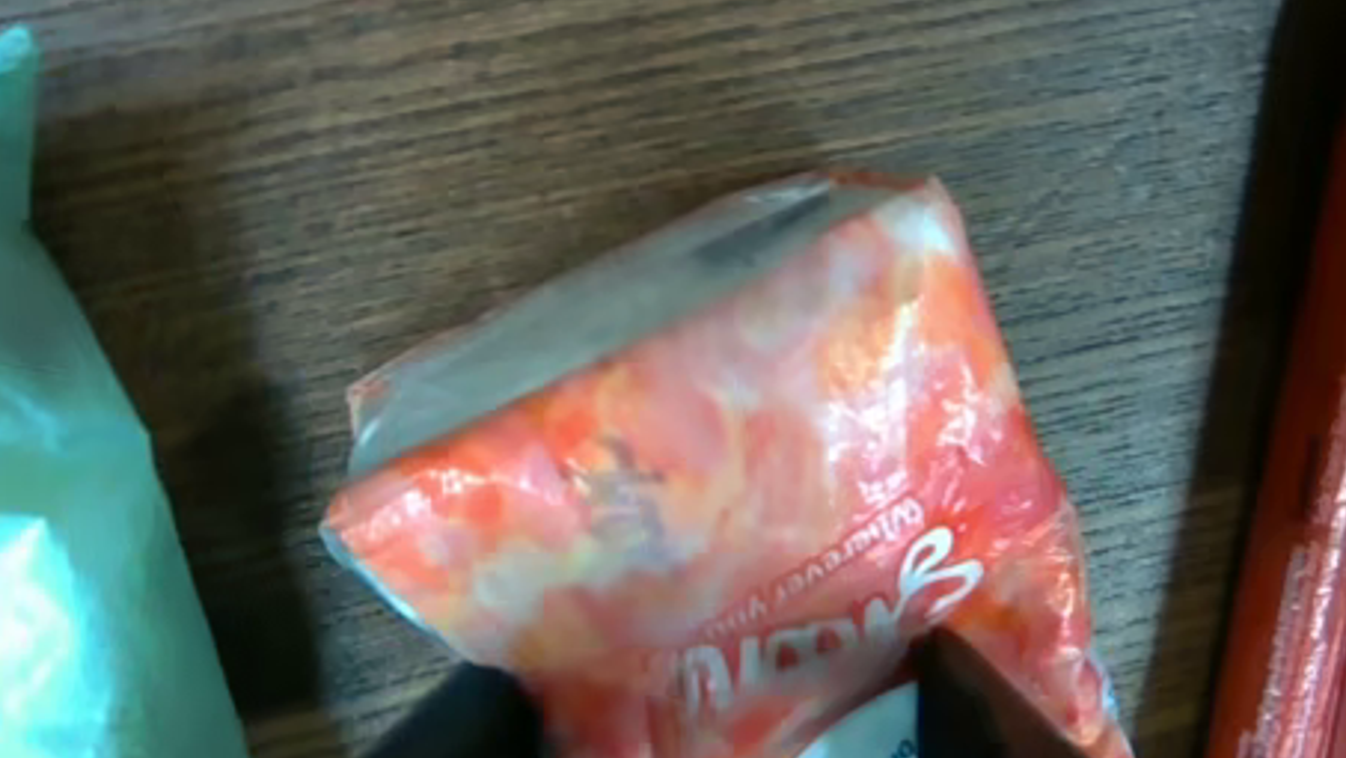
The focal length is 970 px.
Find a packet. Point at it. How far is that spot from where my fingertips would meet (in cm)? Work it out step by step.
Where the fingertips would meet: pixel (723, 677), depth ≈ 9.5 cm
Packet: pixel (705, 480), depth ≈ 7.5 cm
Forward = object depth - fingertip depth = 7.5 - 9.5 = -2.0 cm
Right of the fingertips ≈ -0.1 cm
Down from the fingertips ≈ -2.3 cm
Straight-line distance = √(forward² + right² + down²) = √((-2.0)² + (-0.1)² + (-2.3)²) = 3.0 cm
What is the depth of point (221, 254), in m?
0.088
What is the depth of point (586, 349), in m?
0.076
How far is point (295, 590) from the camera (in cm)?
9.6
